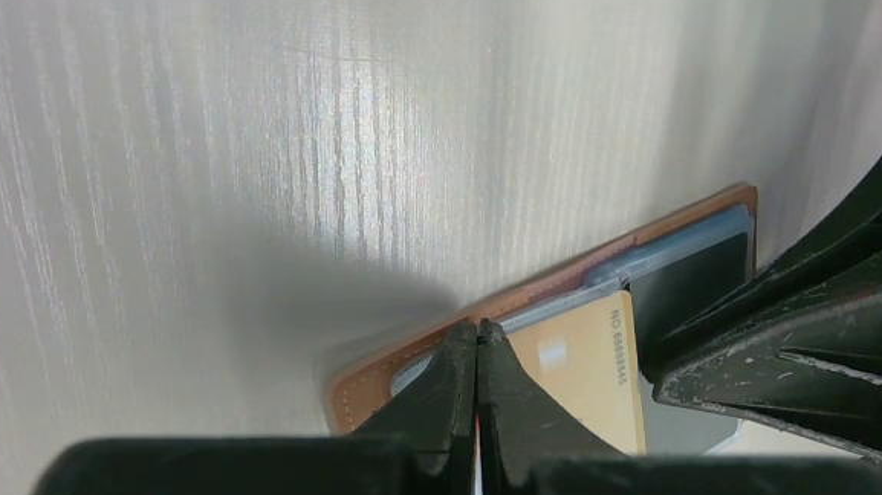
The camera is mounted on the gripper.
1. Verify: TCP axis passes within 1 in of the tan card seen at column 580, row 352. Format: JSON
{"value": false}
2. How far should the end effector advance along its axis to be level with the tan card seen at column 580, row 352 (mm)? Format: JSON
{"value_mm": 9}
